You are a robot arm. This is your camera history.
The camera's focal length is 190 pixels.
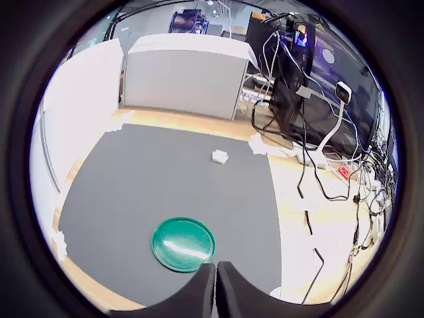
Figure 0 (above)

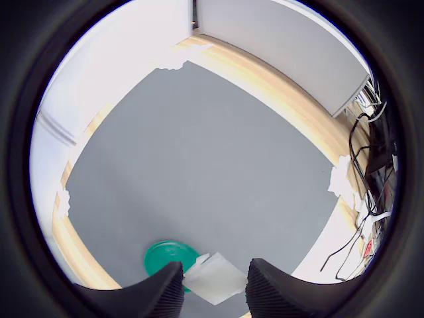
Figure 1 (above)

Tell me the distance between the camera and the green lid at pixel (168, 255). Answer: 8.1in
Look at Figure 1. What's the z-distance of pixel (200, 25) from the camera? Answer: 11.2in
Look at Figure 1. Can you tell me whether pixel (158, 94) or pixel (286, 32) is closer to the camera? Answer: Pixel (286, 32)
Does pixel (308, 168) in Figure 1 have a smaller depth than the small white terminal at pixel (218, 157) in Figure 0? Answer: Yep
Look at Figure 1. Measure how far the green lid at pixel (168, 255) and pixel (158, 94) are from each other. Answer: 9.4in
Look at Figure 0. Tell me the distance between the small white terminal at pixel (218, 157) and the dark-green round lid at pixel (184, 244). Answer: 7.5in
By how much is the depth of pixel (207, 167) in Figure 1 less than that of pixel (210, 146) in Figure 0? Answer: 6.1in
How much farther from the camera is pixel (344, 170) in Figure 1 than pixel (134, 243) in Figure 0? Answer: 1.3in
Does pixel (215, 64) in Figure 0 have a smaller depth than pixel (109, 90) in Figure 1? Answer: Nope
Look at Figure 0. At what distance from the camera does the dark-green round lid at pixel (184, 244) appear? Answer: 8.9in
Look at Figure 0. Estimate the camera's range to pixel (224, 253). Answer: 9.0in
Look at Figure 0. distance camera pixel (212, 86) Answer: 17.2in
